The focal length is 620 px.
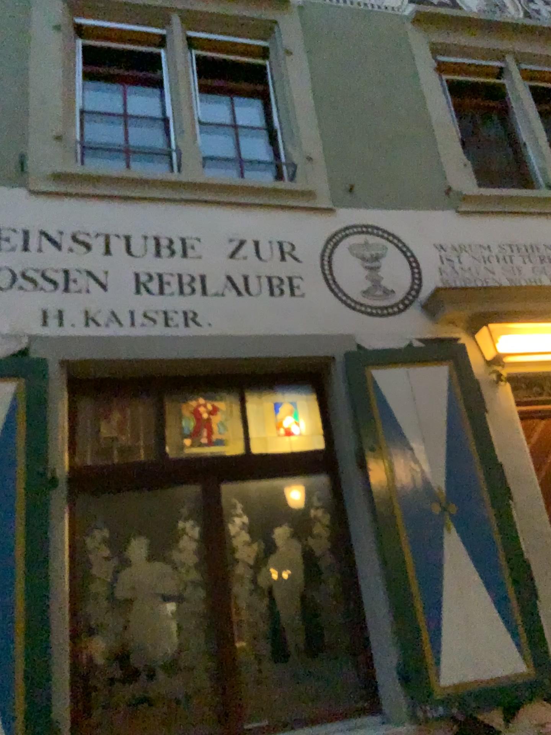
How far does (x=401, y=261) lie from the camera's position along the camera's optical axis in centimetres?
407

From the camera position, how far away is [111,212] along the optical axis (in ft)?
12.1

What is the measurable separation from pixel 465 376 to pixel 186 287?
1733 mm

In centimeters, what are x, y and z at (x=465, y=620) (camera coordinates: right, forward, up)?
(96, 310, -131)

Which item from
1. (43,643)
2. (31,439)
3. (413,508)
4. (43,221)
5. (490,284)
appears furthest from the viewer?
(490,284)

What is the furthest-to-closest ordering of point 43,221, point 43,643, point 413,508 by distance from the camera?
1. point 43,221
2. point 413,508
3. point 43,643

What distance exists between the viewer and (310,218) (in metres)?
4.05

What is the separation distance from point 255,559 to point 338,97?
3303mm

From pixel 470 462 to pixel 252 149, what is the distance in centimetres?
261

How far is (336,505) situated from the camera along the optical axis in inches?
139

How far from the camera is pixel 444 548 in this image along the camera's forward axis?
323 cm

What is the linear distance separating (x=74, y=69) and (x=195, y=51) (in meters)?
0.95

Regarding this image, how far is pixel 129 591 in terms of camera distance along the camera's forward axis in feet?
10.2

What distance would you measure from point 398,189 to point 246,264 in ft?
4.33

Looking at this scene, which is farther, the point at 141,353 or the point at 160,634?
the point at 141,353

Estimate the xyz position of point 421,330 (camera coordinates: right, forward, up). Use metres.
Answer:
(0.93, 3.87, 0.19)

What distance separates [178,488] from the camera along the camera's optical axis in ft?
11.0

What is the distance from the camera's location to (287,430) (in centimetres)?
365

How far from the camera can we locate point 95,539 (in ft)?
10.4

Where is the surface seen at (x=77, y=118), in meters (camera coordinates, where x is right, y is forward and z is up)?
(-1.29, 4.05, 1.59)

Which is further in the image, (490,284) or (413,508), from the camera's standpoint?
(490,284)

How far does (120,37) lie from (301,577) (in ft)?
12.7

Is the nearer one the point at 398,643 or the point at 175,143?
the point at 398,643
